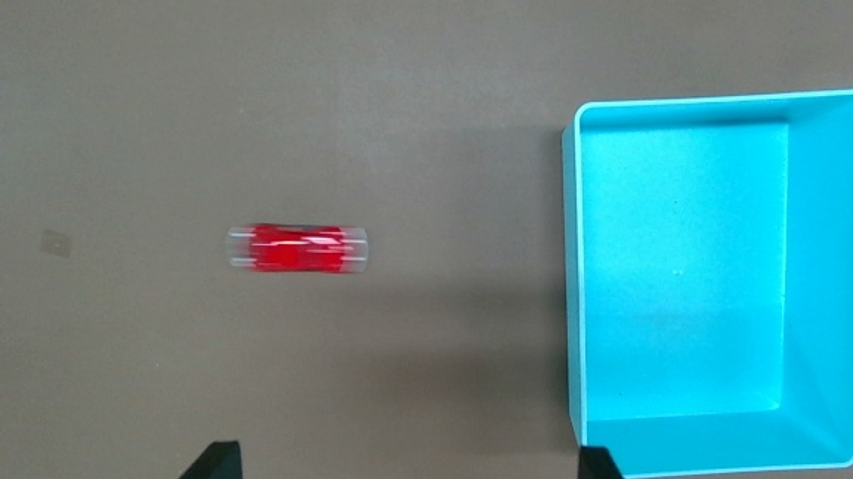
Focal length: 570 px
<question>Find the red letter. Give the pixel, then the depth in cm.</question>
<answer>I don't see the red letter anywhere in the frame.</answer>
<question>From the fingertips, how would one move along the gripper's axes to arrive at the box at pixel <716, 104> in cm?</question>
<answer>To get to the box at pixel <716, 104>: 23.0 cm to the right, 14.5 cm up and 32.0 cm forward.</answer>
